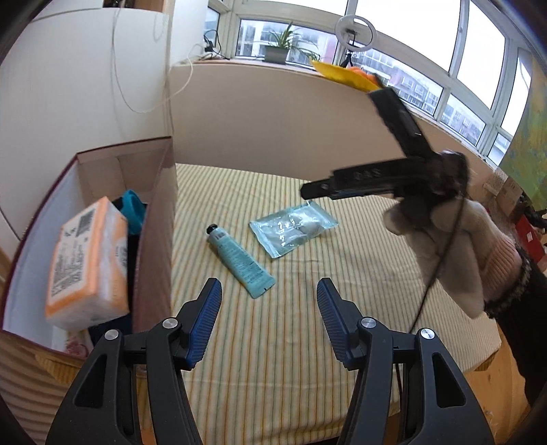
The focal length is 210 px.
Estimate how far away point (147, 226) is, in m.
0.158
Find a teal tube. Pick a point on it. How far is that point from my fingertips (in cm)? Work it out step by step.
Where the fingertips would meet: pixel (268, 282), depth ≈ 13.1 cm
Teal tube: pixel (242, 265), depth ≈ 25.2 cm
Forward = object depth - fingertip depth = 25.2 - 13.1 = 12.1 cm
Right of the fingertips ≈ -3.2 cm
Down from the fingertips ≈ 1.0 cm
Straight-line distance = sqrt(forward^2 + right^2 + down^2) = sqrt(12.1^2 + (-3.2)^2 + 1.0^2) = 12.6 cm
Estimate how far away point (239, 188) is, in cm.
36.9
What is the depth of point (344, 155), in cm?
67.5
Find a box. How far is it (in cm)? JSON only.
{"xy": [143, 166], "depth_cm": 28.9}
